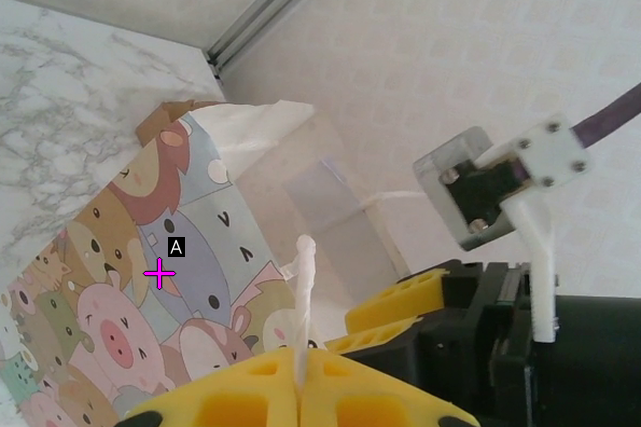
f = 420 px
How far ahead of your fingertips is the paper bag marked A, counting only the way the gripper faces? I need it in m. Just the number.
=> 0.082
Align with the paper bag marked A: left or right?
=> left
